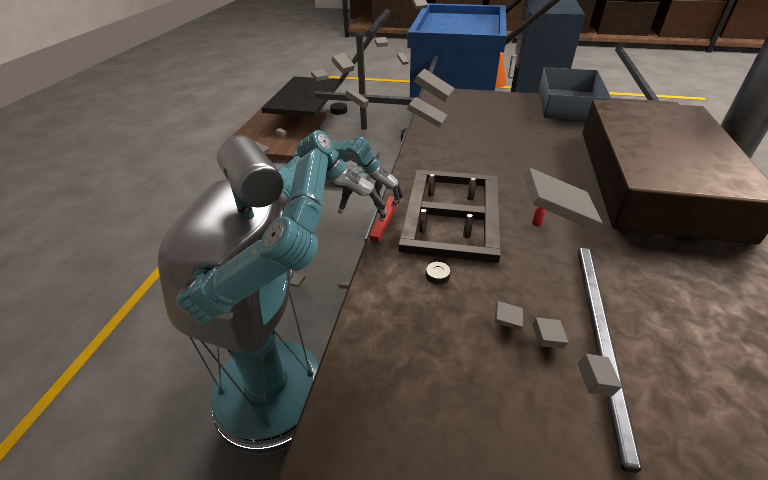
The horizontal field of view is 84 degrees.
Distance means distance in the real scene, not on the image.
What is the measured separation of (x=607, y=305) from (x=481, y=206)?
1.816ft

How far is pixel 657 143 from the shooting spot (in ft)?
5.438

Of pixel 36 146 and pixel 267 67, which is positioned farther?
pixel 267 67

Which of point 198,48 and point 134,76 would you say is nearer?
point 134,76

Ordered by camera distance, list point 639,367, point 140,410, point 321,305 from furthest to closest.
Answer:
point 321,305
point 140,410
point 639,367

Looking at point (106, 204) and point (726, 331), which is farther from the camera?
point (106, 204)

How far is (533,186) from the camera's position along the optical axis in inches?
27.11

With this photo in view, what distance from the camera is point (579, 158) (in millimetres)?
1934

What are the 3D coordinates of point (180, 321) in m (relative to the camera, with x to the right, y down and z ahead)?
(-0.581, 0.233, 1.212)

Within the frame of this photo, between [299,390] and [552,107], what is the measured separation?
1851mm

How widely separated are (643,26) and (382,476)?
6.977m

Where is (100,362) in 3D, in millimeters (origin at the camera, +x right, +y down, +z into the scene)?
(-1439, 622, 2156)

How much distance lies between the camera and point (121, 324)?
2340 mm

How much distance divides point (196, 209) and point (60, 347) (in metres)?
1.743

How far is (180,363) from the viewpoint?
2.143 m

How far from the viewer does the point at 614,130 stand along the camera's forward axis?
1.748m

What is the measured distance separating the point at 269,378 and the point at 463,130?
4.863 ft

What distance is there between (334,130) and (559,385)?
348.9 cm

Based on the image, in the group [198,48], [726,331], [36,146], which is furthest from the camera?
[198,48]

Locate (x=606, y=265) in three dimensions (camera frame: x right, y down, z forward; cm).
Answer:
(73.4, 8.4, 140.1)

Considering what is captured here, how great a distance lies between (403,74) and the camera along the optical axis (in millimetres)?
5271

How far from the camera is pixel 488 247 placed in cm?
142.8

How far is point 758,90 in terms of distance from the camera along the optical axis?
204.8 centimetres
